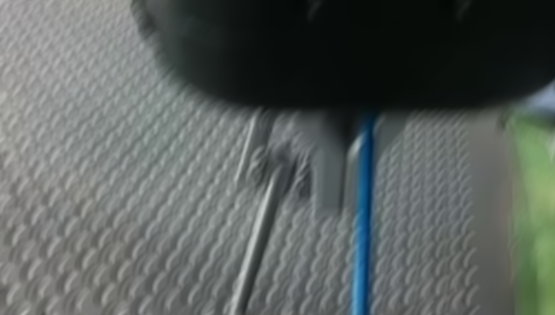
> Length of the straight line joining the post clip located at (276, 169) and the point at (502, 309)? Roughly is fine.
It's about 0.22 meters.
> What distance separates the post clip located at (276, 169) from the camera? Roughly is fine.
Approximately 0.27 meters.
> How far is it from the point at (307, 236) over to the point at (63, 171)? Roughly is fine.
It comes to 0.16 meters.
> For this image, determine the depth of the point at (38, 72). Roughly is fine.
I'd say 0.53 meters.
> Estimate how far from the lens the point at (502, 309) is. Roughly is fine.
It's roughly 0.42 meters from the lens.
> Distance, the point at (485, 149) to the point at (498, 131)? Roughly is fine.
About 0.05 meters, straight-line.
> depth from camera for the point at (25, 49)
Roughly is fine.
0.55 meters.
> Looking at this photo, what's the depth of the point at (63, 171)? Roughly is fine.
About 0.43 meters from the camera.
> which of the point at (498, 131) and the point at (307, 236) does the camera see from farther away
the point at (498, 131)
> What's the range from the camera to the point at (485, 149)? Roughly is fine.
Its depth is about 0.61 meters.
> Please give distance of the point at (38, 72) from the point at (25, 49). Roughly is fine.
0.04 meters
